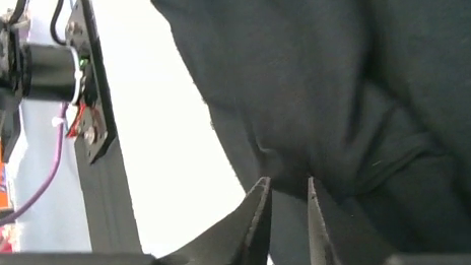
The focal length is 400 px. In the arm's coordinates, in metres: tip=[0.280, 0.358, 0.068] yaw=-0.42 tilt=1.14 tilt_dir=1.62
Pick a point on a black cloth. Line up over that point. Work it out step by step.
Black cloth: at (401, 44)
Where the gripper would land: (337, 183)
Error right in the picture ~ 0.021 m
Error up in the picture ~ 0.060 m
Picture right, in the arm's axes = (cos(yaw), sin(yaw)) = (cos(-0.42), sin(-0.42)) = (0.913, -0.408)
Picture up, in the arm's axes = (-sin(yaw), cos(yaw)) = (0.408, 0.913)
Move = error right * picture right + error up * picture up = 0.021 * (0.913, -0.408) + 0.060 * (0.408, 0.913) = (0.044, 0.046) m
New position = tip + move = (0.280, 0.358) + (0.044, 0.046) = (0.324, 0.404) m
Distance to move = sqrt(0.044**2 + 0.046**2) = 0.064 m
Lined up before moving (within 0.02 m)? 0.064 >= 0.02, so no
